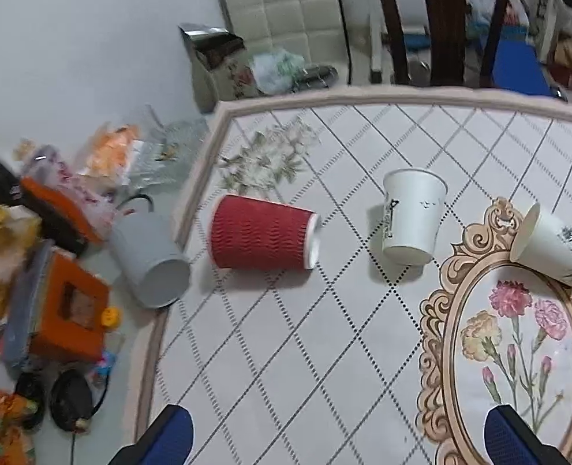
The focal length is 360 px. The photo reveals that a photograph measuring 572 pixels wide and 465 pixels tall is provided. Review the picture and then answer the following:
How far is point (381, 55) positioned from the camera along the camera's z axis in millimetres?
1883

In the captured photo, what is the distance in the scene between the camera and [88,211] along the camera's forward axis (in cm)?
48.9

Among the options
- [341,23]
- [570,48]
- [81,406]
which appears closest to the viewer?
[81,406]

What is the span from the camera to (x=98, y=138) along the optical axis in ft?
1.97

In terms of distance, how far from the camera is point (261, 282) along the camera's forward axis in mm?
412

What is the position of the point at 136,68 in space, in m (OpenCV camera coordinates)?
(-0.378, -0.422, 0.763)

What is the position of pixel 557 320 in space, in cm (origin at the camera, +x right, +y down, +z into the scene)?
(29.0, 8.2, 29.0)

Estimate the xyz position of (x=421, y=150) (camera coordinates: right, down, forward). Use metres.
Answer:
(0.182, -0.120, 0.461)

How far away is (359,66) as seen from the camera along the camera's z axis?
1.88 m

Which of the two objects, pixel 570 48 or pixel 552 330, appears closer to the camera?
pixel 552 330

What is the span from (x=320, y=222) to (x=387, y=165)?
4.88 inches

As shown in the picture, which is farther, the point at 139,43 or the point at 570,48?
the point at 570,48

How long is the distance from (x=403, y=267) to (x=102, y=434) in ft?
1.45

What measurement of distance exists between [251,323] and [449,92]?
47.6cm

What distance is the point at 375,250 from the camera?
1.296ft

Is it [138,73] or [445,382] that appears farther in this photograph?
[138,73]

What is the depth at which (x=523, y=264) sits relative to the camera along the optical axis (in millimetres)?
315

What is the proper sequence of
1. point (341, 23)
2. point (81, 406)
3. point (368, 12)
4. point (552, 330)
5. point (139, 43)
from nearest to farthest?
1. point (552, 330)
2. point (81, 406)
3. point (139, 43)
4. point (341, 23)
5. point (368, 12)

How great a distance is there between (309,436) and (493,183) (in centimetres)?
37.9

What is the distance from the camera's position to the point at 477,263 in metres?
0.35

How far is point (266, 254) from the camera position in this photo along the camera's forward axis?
0.37 m

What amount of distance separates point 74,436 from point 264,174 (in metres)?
0.47

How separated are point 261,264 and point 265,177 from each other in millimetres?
168
